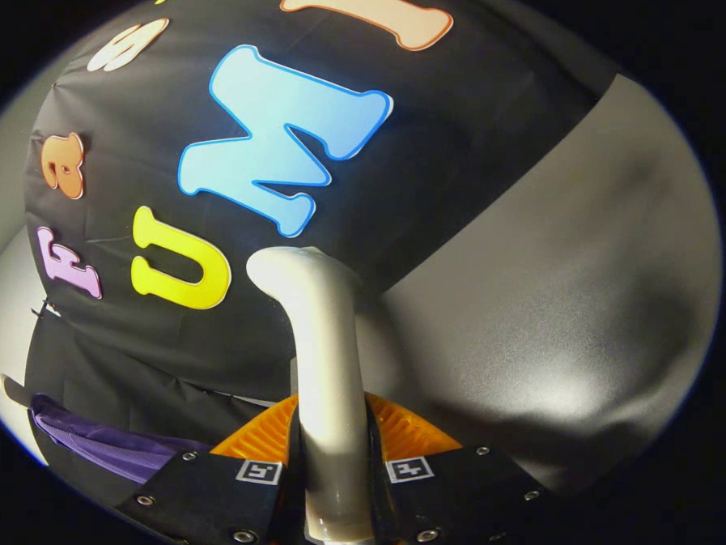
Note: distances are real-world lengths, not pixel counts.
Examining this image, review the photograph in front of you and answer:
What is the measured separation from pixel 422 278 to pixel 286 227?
1.146ft

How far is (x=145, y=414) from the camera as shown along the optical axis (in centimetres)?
61.0

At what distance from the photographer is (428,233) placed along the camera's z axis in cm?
49.5

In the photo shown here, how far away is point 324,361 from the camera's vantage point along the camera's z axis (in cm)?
11.1

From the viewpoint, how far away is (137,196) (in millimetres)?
381

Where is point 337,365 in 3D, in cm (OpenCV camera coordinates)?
(-1.0, 4.7, 11.1)

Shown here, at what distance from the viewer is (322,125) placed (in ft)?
1.132

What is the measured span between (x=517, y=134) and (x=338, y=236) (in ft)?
1.385

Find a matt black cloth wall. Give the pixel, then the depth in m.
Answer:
[470, 125], 0.359 m

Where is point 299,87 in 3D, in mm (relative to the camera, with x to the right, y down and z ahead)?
(-83, -320, 293)

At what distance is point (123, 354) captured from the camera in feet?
2.266

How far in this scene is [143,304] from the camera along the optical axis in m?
0.586

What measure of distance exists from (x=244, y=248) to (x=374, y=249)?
0.867ft

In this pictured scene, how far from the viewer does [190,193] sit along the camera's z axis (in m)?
0.400

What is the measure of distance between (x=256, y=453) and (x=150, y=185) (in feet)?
1.841

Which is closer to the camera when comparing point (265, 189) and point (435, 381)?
point (435, 381)

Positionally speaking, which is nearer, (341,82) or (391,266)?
(341,82)
